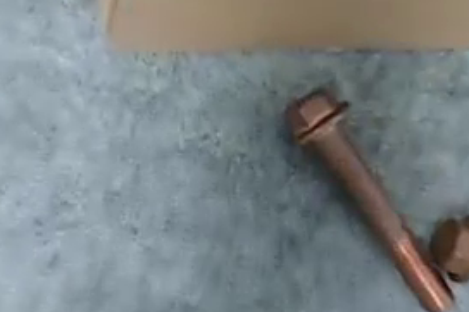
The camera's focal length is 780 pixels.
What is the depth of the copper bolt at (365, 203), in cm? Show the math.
True size ~ 7.2 cm
Opposite edges: (306, 96), (424, 307)
Size in the image = sqrt((424 - 306)**2 + (307 - 96)**2) = 242 px
Distance from the camera = focal length * true size / size in the image = 780 * 7.2 / 242 = 23.2 cm
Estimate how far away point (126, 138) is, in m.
0.21
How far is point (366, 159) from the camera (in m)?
0.23
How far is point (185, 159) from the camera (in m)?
0.22
